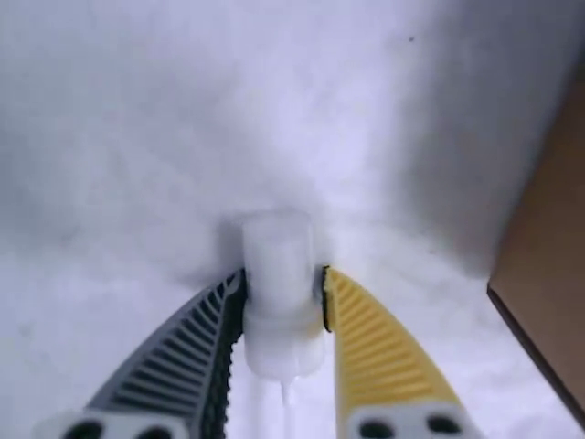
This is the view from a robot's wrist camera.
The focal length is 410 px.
The z-distance from the camera to the square brown cardboard box at pixel 548,275 is 10.5 centimeters.
The estimated distance from the surface at 335,25 to the white table at pixel 138,110 is 5.2 centimeters.
In camera coordinates, the white table at pixel 138,110 has a depth of 10.4 centimeters.
Measured in 3D, the distance from the surface at 336,275 to the square brown cardboard box at pixel 548,275 is 5.3 centimeters.
From where the picture was taken, the surface at 445,29 is about 10.0 centimeters away.
The surface at 335,25 appears at a camera distance of 9.8 centimeters.
Relative to the camera, the surface at 315,308 sits at a depth of 11.7 centimeters.
Seen from the camera, the surface at 413,143 lies at a depth of 11.0 centimeters.
